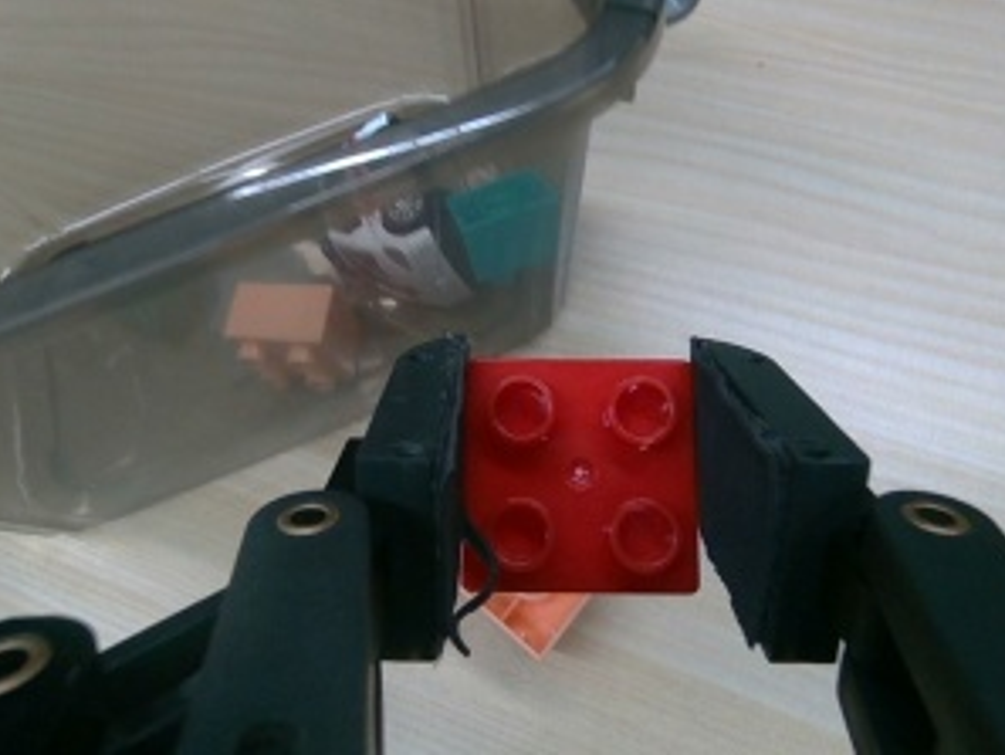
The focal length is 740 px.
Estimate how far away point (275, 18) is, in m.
0.33
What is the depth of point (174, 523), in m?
0.24
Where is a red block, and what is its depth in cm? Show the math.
Pixel: (580, 458)
Endpoints: (582, 360), (582, 590)
Apparent size = 590 - 360 = 230 px
Physical size ≈ 3.1 cm
Distance from the camera = focal length × physical size / apparent size = 740 × 3.1 / 230 = 10.0 cm
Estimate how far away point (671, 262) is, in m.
0.26
